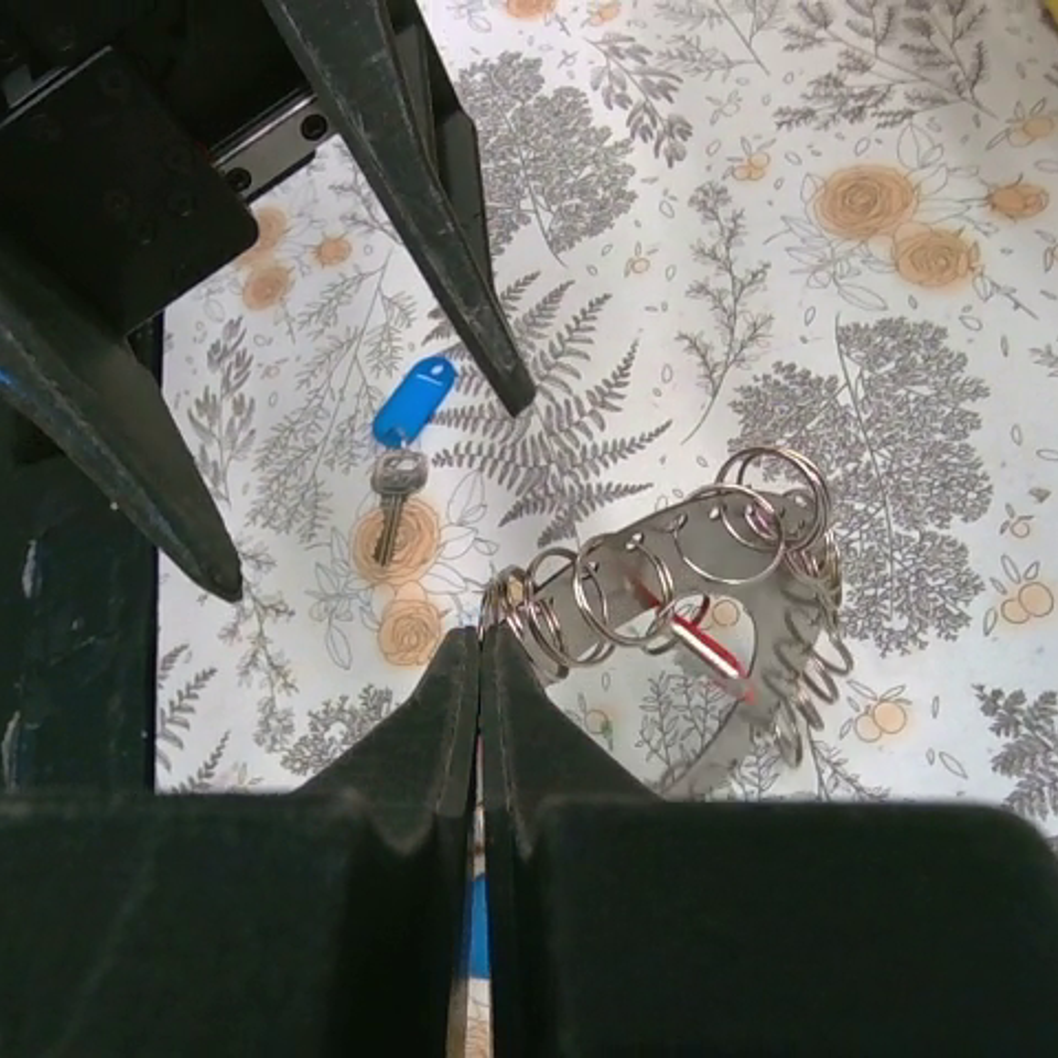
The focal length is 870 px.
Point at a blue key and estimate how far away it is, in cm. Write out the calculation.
Position in the image: (413, 402)
Edge pixels: (383, 443), (445, 360)
Size in the image = sqrt((445 - 383)^2 + (443 - 360)^2) = 104 px
True size ≈ 4.7 cm
Distance from the camera = focal length * true size / size in the image = 870 * 4.7 / 104 = 39.3 cm
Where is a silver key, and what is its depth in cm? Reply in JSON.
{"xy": [397, 474], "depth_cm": 36.7}
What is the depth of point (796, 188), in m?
0.367
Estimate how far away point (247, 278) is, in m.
0.452
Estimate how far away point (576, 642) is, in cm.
16.5
